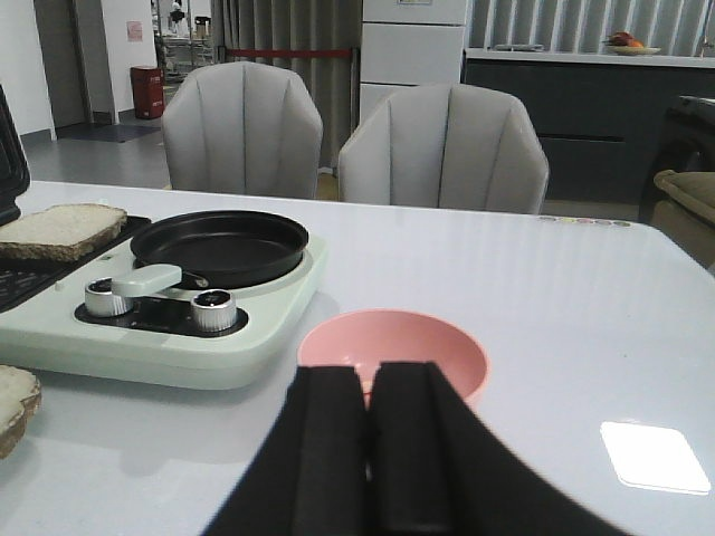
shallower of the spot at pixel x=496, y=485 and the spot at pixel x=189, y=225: the spot at pixel x=496, y=485
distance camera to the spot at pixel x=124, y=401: 41.8 cm
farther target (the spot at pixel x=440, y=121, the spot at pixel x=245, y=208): the spot at pixel x=440, y=121
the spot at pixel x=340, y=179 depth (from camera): 128.6 cm
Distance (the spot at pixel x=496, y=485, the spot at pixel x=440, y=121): 132.7 cm
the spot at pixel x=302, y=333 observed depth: 51.6 cm
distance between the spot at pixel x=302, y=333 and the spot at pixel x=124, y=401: 16.3 cm
